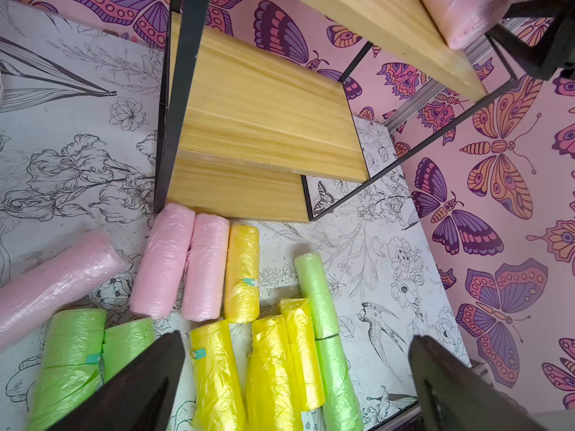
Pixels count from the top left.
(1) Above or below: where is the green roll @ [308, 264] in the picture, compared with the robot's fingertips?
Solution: Above
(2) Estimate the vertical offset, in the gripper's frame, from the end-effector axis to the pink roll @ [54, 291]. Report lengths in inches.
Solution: Down: 3.9 inches
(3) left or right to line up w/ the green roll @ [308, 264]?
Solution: Right
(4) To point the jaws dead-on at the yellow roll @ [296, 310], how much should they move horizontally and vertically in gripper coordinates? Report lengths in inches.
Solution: Left: 0.1 inches; down: 8.6 inches
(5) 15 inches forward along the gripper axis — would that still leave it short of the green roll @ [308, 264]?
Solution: No
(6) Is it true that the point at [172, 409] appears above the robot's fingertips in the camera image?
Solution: No
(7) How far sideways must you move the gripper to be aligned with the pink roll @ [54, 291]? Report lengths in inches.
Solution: Left: 10.2 inches
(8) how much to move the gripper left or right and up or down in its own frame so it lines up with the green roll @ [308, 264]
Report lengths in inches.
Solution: Right: 0.7 inches; down: 7.4 inches
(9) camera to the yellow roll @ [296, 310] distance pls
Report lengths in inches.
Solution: 15.2 inches
